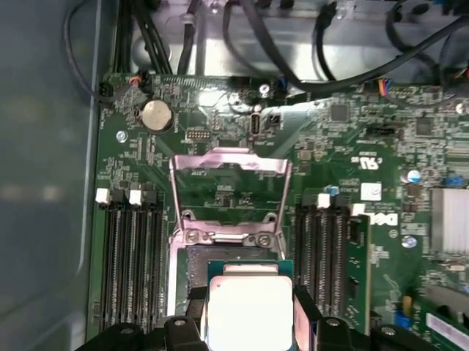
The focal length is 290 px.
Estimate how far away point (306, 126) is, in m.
0.196
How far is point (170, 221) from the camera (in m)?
0.192
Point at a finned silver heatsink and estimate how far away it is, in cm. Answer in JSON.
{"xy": [450, 208], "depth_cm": 18.5}
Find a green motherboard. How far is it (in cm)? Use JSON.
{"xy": [334, 175], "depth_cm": 19.5}
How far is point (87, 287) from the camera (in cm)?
19.0
